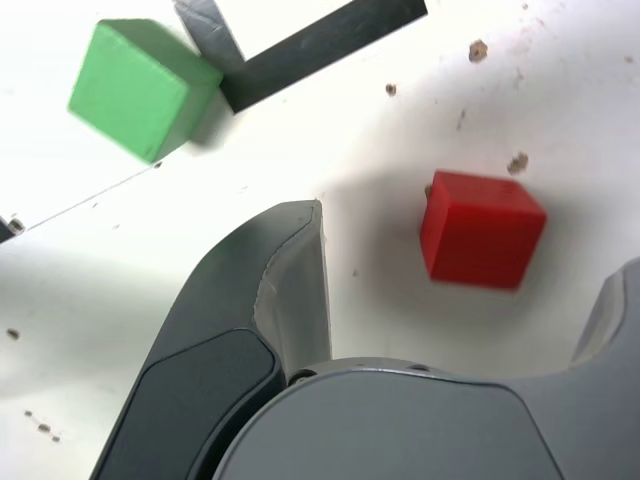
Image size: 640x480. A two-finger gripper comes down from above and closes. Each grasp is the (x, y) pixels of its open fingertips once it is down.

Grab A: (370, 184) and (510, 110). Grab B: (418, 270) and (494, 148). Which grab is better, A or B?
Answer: B

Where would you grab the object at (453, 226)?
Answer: [[441, 285], [494, 135]]

